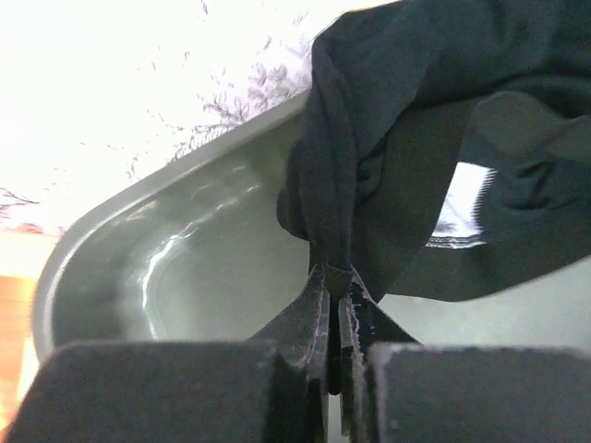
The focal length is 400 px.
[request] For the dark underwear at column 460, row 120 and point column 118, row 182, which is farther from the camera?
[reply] point column 118, row 182
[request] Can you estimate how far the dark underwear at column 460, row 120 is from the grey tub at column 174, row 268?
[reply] 171 mm
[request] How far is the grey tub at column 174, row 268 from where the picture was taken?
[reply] 234 mm
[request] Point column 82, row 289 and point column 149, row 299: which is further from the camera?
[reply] point column 149, row 299
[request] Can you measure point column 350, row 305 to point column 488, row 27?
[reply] 157 mm
